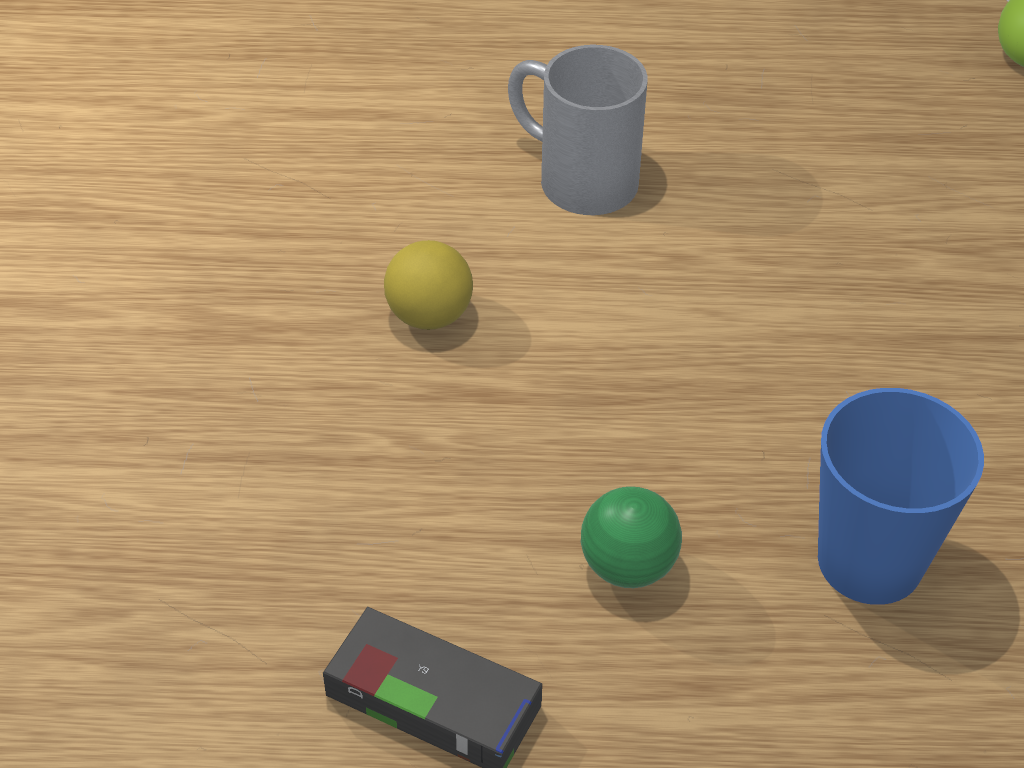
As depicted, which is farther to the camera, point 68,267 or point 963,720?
point 68,267

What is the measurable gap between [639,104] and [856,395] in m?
0.287

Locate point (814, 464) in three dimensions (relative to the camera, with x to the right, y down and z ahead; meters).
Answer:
(0.182, 0.048, 1.026)

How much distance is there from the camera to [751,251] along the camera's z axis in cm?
114.7

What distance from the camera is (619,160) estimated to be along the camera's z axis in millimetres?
1138

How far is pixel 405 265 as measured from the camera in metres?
1.061

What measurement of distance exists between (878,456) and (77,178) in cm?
58.9

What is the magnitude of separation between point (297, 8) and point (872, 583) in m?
0.662

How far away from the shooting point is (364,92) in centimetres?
125.4

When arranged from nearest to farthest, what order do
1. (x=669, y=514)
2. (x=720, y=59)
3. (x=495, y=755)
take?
1. (x=495, y=755)
2. (x=669, y=514)
3. (x=720, y=59)

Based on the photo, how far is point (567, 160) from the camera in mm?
1138

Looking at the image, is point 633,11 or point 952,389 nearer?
point 952,389

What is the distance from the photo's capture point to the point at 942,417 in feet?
3.038

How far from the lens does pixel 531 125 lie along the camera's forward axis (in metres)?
1.189

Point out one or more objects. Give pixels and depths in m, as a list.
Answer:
- ball [428, 285]: 1.055 m
- box [433, 690]: 0.893 m

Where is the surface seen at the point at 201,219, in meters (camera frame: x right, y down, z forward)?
(-0.212, -0.112, 1.163)

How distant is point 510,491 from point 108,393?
261 millimetres

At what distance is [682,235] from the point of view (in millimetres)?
1156
